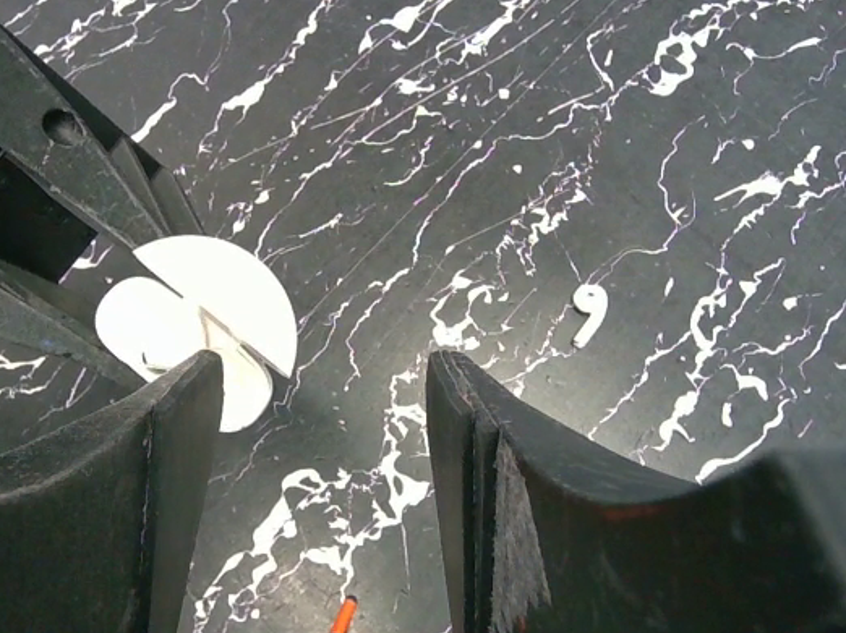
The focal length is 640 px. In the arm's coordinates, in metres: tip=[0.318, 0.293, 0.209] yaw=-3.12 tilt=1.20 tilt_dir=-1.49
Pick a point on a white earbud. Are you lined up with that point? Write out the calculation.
White earbud: at (589, 297)
Going straight down, the gripper lands at: (390, 435)
Error right in the image ≈ 0.105 m
Error up in the image ≈ 0.067 m
Image right, in the arm's axes = (cos(yaw), sin(yaw)) = (cos(-3.12), sin(-3.12)) = (-1.000, -0.022)
Image up, in the arm's axes = (-sin(yaw), cos(yaw)) = (0.022, -1.000)
Move = error right · image right + error up · image up = 0.105 · (-1.000, -0.022) + 0.067 · (0.022, -1.000) = (-0.104, -0.069) m
Goal = tip + move = (0.318, 0.293) + (-0.104, -0.069) = (0.214, 0.224) m
Distance to move = √((-0.104)² + (-0.069)²) = 0.125 m
Lined up (within 0.02 m)? 0.125 ≥ 0.02, so no
